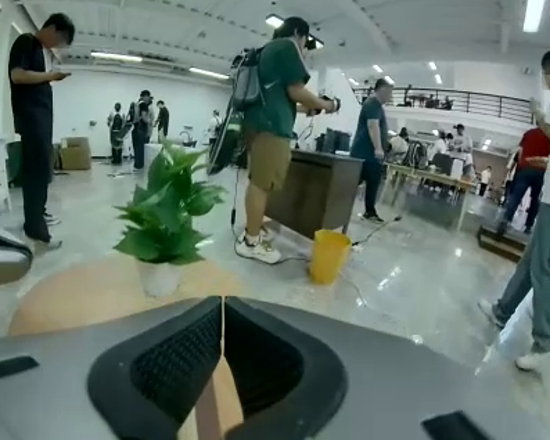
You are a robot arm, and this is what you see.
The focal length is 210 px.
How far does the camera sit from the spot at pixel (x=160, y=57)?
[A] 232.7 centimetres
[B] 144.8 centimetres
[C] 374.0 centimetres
C
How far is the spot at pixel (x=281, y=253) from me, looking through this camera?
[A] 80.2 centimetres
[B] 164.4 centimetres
B
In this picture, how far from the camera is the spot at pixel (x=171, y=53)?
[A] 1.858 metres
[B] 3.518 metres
B
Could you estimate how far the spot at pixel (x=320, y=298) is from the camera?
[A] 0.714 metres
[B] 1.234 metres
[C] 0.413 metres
B
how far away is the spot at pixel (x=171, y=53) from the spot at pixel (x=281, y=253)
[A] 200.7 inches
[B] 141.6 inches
A
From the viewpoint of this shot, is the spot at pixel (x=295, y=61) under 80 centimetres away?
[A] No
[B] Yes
A
